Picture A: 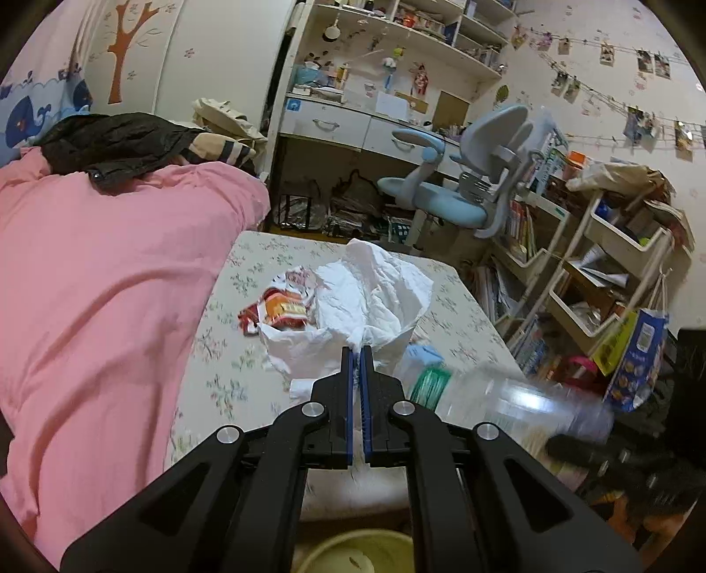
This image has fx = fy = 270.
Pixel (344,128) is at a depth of 114.6 cm.
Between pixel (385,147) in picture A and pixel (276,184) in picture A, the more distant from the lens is pixel (276,184) in picture A.
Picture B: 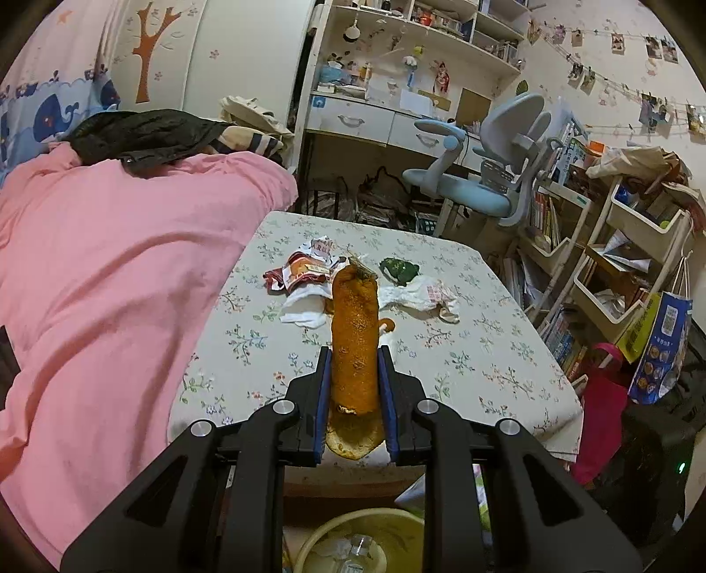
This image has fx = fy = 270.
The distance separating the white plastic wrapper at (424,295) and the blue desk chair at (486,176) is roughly 64.9 cm.
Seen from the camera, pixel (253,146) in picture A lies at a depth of 97.8 cm.
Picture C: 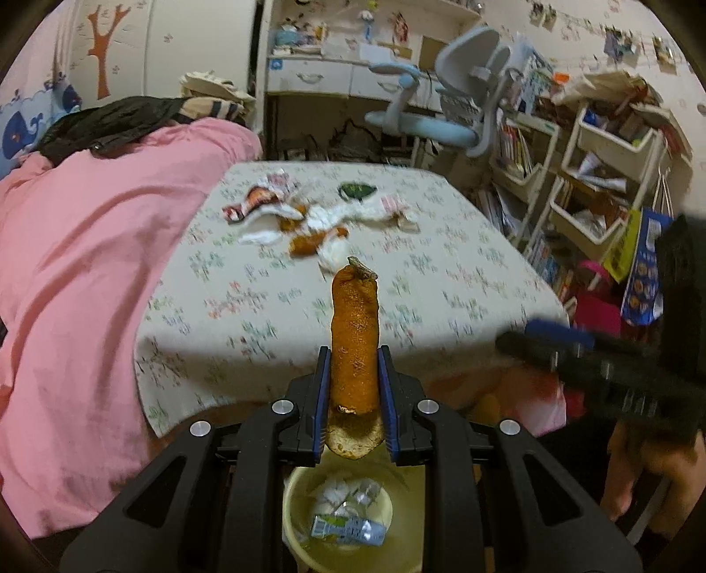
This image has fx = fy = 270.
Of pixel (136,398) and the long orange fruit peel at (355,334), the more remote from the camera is pixel (136,398).
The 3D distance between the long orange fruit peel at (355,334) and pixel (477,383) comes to 32.3 cm.
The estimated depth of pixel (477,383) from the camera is 35.4 cm.
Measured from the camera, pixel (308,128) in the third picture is 160.8 cm away.
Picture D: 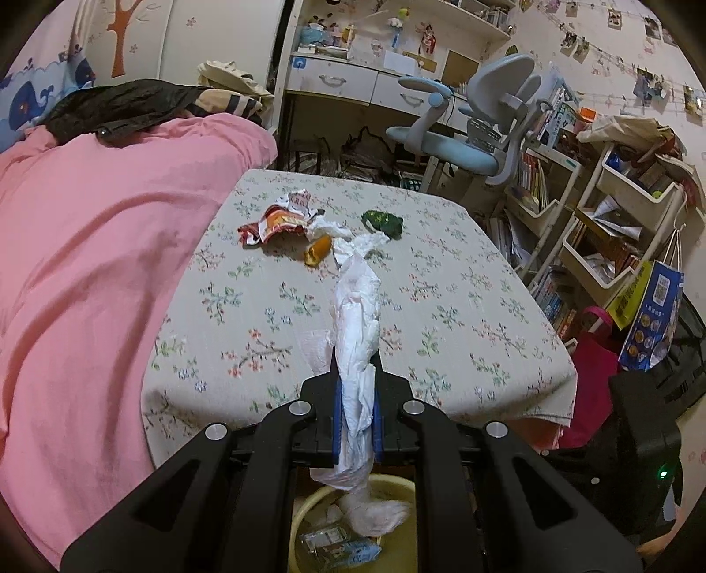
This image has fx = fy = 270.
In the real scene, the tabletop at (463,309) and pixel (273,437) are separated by 30.5 cm, point to point.
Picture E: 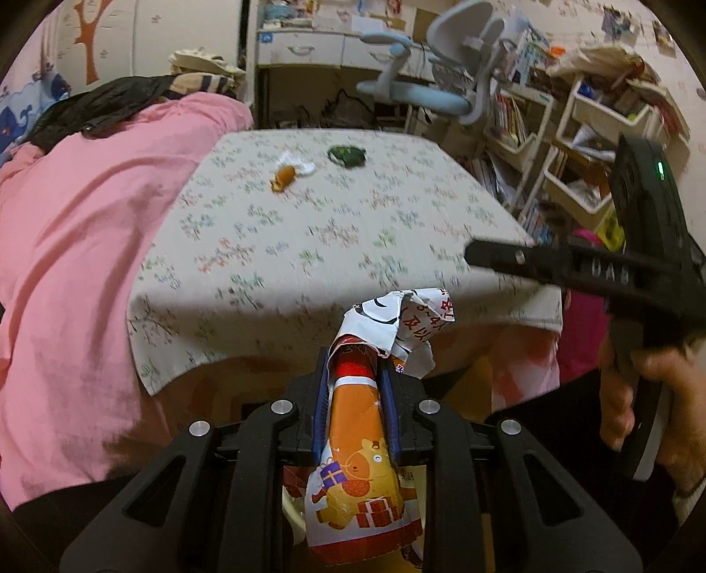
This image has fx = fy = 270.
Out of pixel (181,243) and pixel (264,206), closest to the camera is pixel (181,243).
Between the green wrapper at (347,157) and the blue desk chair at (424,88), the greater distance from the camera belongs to the blue desk chair.
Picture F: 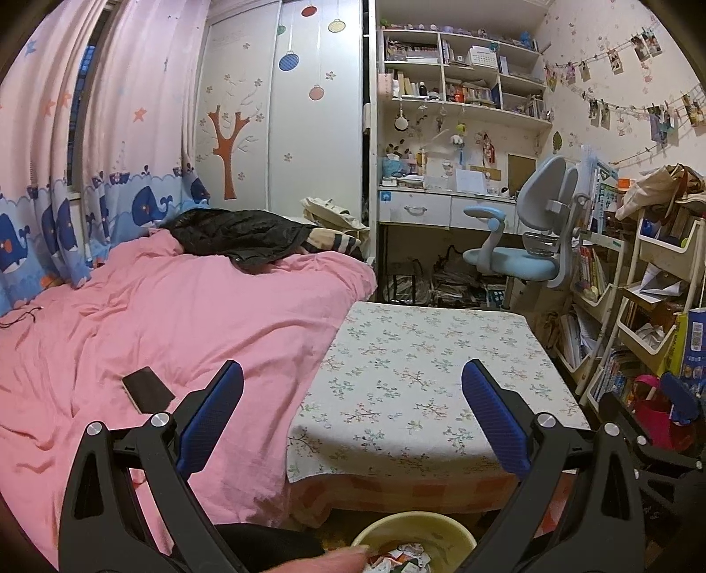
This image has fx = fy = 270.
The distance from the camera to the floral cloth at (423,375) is 48.3 cm.
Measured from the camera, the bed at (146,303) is 63.4 cm away.
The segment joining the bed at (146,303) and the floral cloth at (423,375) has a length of 76.3 cm.
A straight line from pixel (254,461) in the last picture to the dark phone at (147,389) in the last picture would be 25.2 cm long.
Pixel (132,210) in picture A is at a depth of 37.4 cm.
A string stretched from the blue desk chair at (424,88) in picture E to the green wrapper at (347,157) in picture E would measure 57.7 cm.
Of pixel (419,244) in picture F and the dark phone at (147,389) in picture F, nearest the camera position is the dark phone at (147,389) in picture F.
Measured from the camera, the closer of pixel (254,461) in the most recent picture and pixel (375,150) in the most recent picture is pixel (254,461) in the most recent picture.
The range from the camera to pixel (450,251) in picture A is 117.5 cm.
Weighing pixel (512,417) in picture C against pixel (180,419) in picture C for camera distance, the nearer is pixel (180,419) in picture C.
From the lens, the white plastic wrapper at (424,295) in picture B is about 36.9 cm away.
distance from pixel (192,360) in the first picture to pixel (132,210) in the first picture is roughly 34.6 cm
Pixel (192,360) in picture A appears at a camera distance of 26.2 cm.
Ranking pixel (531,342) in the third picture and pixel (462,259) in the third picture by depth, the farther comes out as pixel (462,259) in the third picture.
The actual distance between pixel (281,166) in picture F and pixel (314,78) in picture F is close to 60.8 cm.
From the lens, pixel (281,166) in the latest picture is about 148.4 cm away.
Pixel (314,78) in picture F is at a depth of 127.1 cm.
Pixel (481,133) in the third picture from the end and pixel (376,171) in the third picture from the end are 95.9 cm apart.
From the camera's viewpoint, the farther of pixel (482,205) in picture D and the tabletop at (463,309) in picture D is pixel (482,205) in picture D.
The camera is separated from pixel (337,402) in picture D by 8.1 cm.
